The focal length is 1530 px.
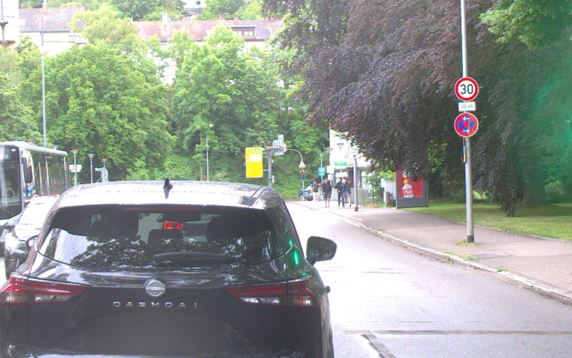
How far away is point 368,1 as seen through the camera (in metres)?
56.5

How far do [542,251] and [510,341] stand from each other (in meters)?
17.4

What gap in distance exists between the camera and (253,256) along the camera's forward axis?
7.53 metres

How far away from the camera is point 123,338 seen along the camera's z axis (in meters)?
7.42

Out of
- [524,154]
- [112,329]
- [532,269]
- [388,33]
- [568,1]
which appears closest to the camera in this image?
[112,329]

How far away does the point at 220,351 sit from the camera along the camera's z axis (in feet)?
24.4

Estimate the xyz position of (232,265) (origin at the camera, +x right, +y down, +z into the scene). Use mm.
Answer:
(-263, 419, 7464)

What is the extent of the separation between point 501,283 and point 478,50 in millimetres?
20090

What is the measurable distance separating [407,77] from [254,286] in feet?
151

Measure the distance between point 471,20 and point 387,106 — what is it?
39.6 ft

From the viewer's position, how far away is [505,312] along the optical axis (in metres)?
20.1

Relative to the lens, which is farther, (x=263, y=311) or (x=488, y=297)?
(x=488, y=297)

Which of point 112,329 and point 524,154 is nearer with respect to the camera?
point 112,329

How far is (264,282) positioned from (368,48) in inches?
2003

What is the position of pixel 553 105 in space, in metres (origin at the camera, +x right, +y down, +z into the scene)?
(8.96, -2.45, 51.69)

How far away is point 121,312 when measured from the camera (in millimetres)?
7411

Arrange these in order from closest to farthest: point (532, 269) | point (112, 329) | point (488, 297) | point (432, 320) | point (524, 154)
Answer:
point (112, 329) < point (432, 320) < point (488, 297) < point (532, 269) < point (524, 154)

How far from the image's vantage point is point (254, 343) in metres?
7.47

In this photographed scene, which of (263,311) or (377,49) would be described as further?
(377,49)

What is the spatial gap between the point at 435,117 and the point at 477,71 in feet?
48.4

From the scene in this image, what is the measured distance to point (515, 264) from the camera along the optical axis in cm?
2934

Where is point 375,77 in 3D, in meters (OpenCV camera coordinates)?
(3.30, -3.69, 56.48)

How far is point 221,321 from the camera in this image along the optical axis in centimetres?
747
